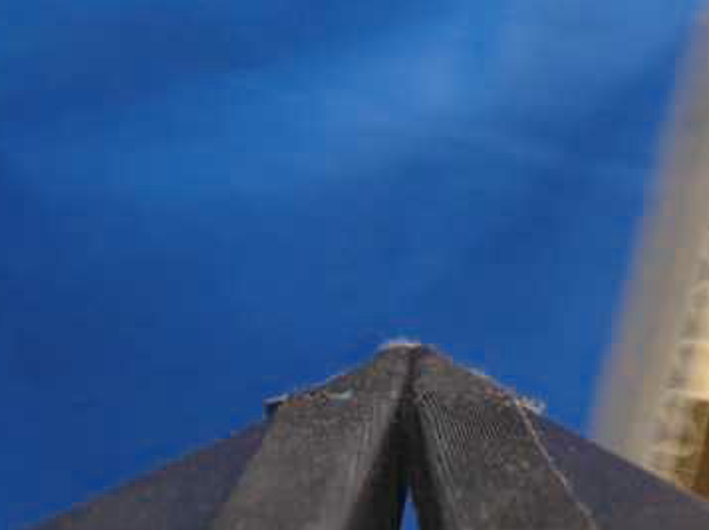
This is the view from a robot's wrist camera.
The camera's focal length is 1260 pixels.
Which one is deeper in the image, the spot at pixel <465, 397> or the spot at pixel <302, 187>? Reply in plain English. The spot at pixel <302, 187> is deeper.
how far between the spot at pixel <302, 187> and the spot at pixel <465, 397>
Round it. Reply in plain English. Straight line: 24 cm.
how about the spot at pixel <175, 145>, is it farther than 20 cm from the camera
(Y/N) Y
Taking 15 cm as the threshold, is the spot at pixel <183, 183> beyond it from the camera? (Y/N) Y
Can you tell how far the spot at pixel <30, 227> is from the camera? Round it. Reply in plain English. It's about 36 cm away.
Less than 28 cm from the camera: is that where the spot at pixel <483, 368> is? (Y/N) N
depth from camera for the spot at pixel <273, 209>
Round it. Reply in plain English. It's 36 cm away.
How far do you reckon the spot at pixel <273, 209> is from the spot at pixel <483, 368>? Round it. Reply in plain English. ~7 cm
